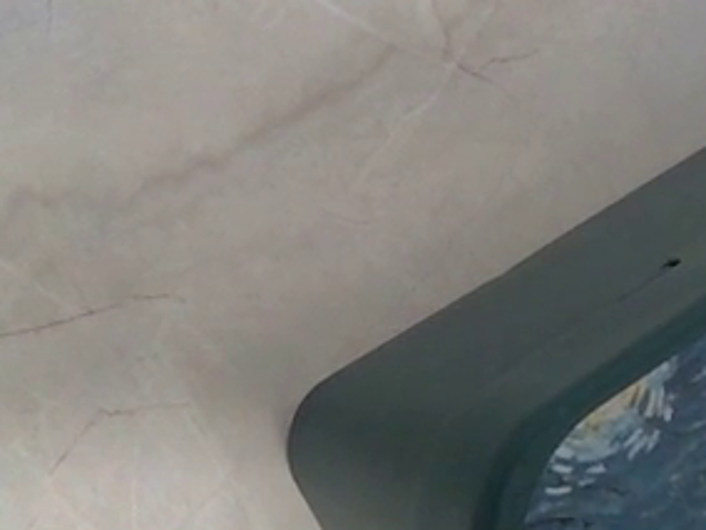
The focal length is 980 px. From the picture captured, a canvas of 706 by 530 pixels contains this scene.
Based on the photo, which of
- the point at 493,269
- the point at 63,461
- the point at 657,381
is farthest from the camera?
the point at 493,269

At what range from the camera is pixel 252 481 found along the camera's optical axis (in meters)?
0.145

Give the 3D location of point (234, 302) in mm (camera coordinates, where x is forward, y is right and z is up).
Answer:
(146, -18, -6)

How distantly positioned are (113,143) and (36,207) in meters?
0.014

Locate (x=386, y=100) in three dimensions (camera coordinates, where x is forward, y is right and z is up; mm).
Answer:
(156, 5, 25)

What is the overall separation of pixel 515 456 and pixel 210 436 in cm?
7.4

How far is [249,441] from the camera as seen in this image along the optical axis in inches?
5.72

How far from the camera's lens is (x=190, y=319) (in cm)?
14.4

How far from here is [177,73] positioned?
5.75 inches

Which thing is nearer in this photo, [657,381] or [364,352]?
[657,381]

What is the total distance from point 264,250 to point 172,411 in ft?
0.091

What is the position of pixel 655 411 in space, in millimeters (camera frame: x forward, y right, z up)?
(82, 26, -13)

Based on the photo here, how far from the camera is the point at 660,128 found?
171mm

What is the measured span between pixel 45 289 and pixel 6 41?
0.114ft

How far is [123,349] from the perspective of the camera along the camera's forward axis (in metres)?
0.141

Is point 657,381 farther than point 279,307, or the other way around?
point 279,307

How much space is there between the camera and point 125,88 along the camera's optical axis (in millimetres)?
144

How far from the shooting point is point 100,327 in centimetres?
14.0

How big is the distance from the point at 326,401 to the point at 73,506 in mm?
39

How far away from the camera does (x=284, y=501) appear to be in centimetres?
14.6

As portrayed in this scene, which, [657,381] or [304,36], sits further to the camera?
[304,36]

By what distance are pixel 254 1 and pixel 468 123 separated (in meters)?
0.038

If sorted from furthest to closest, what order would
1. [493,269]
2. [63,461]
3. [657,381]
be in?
[493,269] → [63,461] → [657,381]
